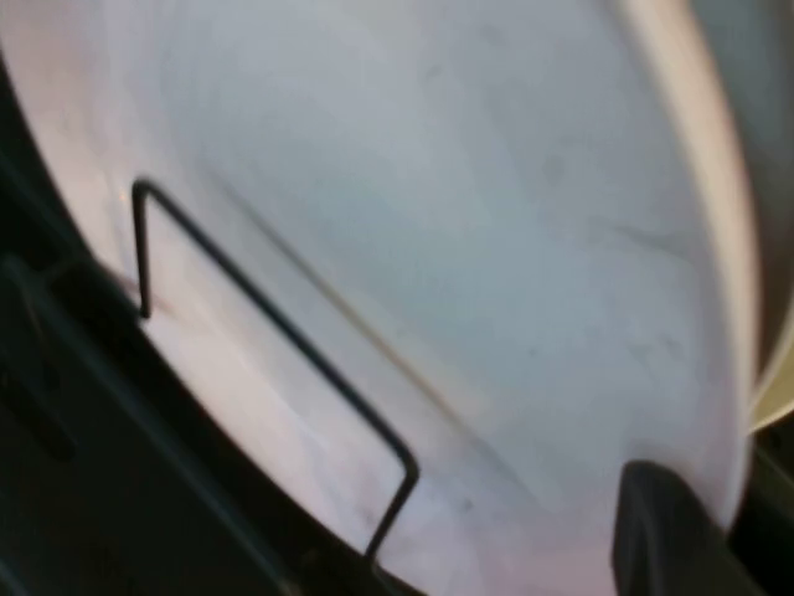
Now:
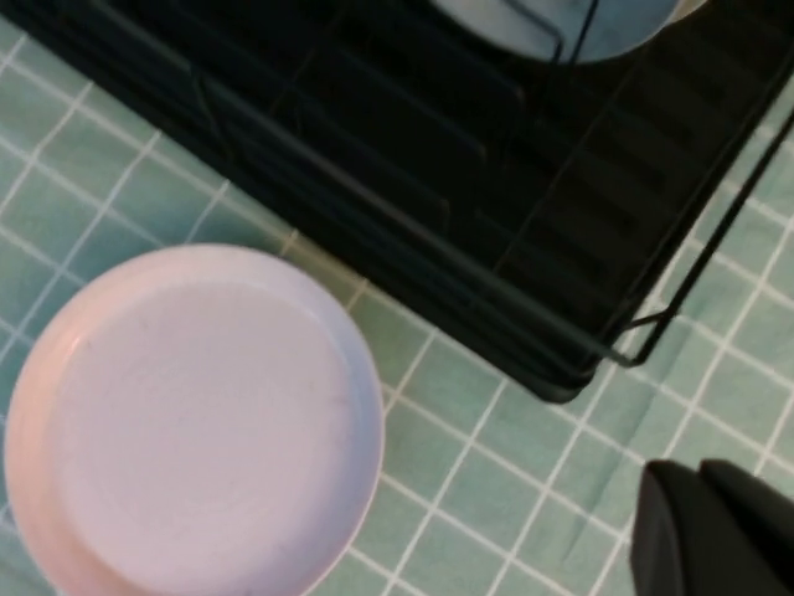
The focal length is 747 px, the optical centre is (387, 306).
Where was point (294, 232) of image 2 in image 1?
out of view
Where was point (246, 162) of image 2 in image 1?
out of view
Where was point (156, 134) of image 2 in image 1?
out of view
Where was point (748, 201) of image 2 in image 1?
out of view
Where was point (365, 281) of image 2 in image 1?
out of view
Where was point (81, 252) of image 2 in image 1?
out of view
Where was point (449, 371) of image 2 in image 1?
out of view
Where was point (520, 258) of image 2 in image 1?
out of view
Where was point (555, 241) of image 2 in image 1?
out of view
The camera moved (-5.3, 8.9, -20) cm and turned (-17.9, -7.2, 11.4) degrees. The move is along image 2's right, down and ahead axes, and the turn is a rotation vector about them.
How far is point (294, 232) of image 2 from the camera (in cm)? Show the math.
In image 1: out of view, so can't triangulate
Depth by eye ≈ 44.9 cm
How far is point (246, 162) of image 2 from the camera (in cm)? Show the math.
In image 1: out of view, so can't triangulate
Depth by eye ≈ 43.7 cm
